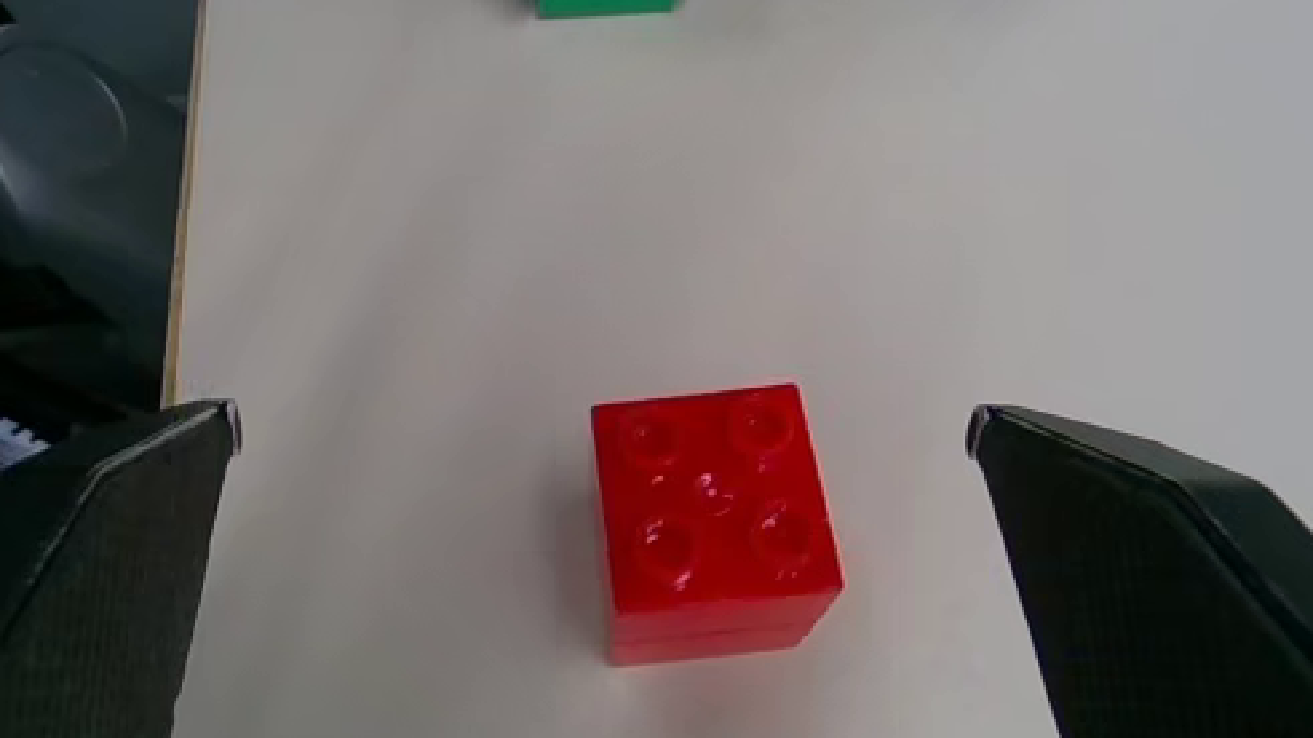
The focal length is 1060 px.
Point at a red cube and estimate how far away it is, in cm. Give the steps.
Location: (715, 522)
Edges: (602, 537), (828, 511)
Apparent size = √((828 - 602)² + (537 - 511)²) = 227 px
True size ≈ 3.1 cm
Distance = focal length × true size / apparent size = 1060 × 3.1 / 227 = 14.5 cm
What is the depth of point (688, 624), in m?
0.147
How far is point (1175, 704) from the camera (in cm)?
7.1
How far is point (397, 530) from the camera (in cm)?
18.3
